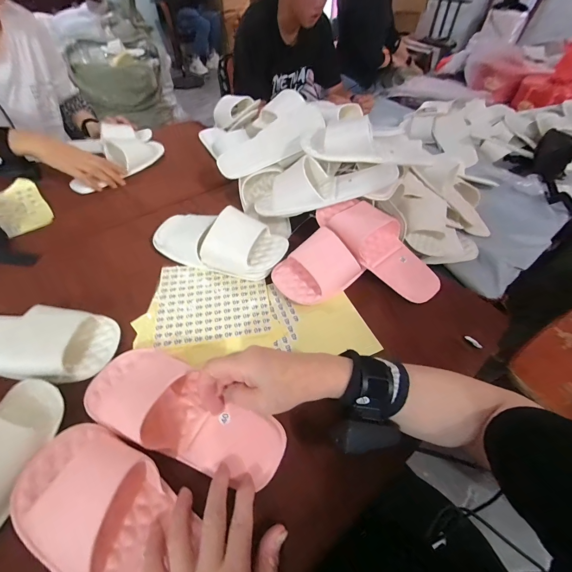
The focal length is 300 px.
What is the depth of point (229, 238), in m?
0.460
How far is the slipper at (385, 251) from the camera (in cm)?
48.8
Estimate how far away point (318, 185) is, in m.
0.493
